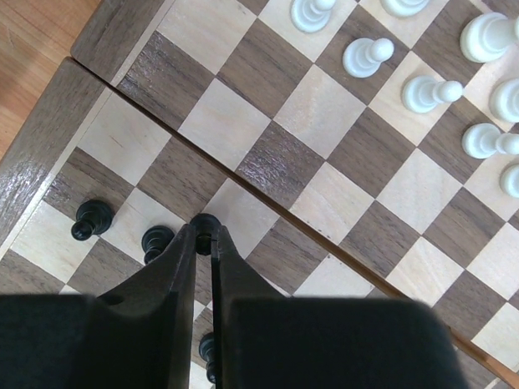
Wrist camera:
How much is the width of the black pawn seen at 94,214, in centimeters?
1.4
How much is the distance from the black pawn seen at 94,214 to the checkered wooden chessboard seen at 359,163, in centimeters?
11.9
